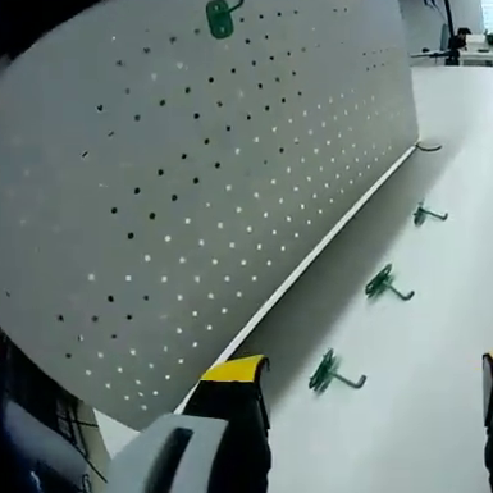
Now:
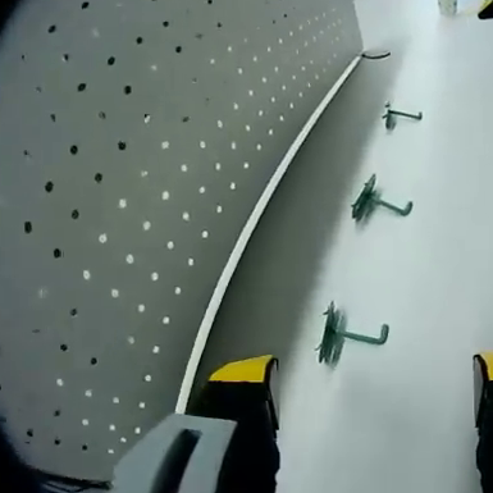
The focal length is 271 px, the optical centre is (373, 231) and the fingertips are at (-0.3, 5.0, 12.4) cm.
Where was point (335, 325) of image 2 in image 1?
[329, 367]
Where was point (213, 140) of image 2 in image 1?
[265, 196]
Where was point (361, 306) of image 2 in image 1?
[355, 360]
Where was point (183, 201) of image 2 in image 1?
[233, 234]
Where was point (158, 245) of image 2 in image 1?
[205, 258]
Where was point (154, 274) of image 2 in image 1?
[196, 278]
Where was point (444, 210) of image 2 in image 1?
[444, 302]
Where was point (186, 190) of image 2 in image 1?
[237, 227]
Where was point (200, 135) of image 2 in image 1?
[255, 188]
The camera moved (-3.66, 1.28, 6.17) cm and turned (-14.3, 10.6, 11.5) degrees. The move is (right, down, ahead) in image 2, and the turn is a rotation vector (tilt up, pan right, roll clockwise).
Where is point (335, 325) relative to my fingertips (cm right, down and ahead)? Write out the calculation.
Same point in image 1: (329, 367)
Lens distortion: large, but it has little effect on this depth
Corrected for the turn = (329, 367) rotated by (14.3, -10.6, -11.5) degrees = (303, 304)
Shift in x = 303 - 335 = -32 px
Pixels from centre = 303 - 373 = -70 px
Depth = (focal length * move right - pixels from centre * move ahead) / shift = (271 * (-3.66) - (-70) * 6.17) / (-32) = (-991.86 - (-431.9)) / (-32) = -559.96 / (-32) = 17.5 cm
Right of the camera ≈ -2.6 cm
Down from the camera ≈ 6.4 cm
Offset = (right, down, depth) - fingertips = (-2.6, 6.4, 17.5) - (-0.3, 5.0, 12.4) = (-2.3, 1.4, 5.1) cm
Between the fingers? no
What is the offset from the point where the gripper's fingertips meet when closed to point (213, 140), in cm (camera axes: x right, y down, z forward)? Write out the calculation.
Same point in image 1: (265, 196)
Lens distortion: too large to triangulate
Depth ≈ 18.4 cm
Right of the camera ≈ -13.1 cm
Down from the camera ≈ -7.5 cm
Offset = (right, down, depth) - fingertips = (-13.1, -7.5, 18.4) - (-0.3, 5.0, 12.4) = (-12.8, -12.5, 6.0) cm
Between the fingers? no
